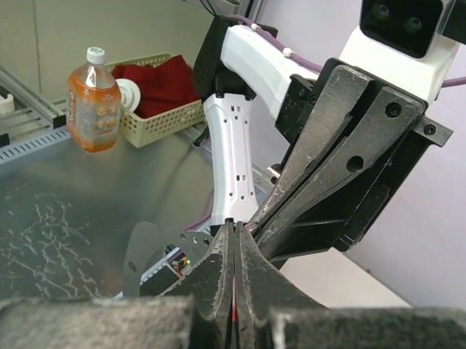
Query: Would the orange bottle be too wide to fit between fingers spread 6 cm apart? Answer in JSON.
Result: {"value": true}
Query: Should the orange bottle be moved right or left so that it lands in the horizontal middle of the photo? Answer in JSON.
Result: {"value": "right"}
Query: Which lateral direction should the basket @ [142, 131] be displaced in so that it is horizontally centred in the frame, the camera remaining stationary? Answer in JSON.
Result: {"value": "right"}
